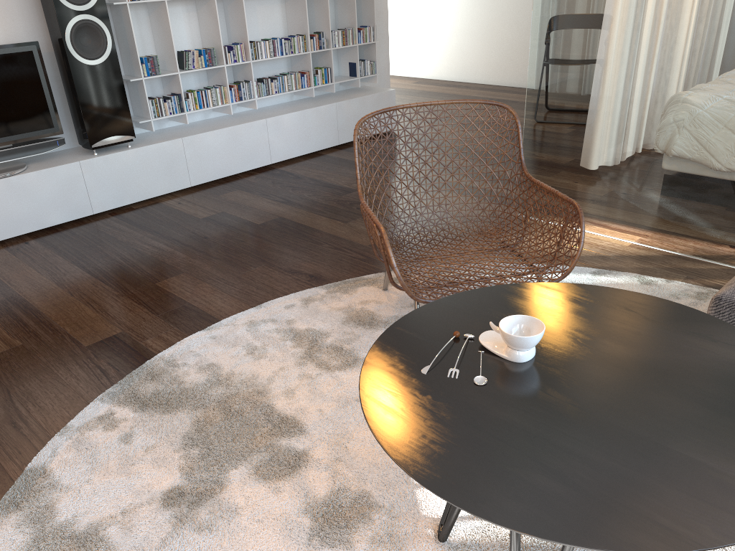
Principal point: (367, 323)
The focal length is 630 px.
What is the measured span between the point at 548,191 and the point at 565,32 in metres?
0.95

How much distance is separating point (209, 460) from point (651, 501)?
120cm

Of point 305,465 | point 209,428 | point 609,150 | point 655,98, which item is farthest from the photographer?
point 609,150

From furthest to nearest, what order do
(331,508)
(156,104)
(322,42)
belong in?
(322,42) → (156,104) → (331,508)

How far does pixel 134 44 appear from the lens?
11.9ft

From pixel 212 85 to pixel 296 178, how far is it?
2.82ft

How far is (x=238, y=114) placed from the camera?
4434mm

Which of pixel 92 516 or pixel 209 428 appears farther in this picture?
pixel 209 428

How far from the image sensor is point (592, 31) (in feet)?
8.97

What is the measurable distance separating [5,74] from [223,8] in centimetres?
152

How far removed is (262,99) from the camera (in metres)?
4.60

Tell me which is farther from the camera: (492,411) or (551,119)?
(551,119)

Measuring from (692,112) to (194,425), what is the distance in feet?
7.47

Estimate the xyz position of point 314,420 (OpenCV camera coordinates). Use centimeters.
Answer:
(-16, 29, 190)

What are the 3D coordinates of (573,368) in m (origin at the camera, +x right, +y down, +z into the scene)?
(0.41, 0.09, 1.26)

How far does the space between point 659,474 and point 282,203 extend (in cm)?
304

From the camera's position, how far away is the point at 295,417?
1.92 metres

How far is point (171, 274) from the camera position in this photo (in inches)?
114

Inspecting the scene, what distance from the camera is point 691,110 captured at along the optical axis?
258 centimetres

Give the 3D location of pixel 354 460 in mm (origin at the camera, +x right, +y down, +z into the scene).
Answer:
(-34, 376, 1732)

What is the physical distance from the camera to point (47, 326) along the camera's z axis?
2.52m

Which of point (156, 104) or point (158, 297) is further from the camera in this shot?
point (156, 104)

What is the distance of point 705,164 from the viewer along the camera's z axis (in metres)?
2.62
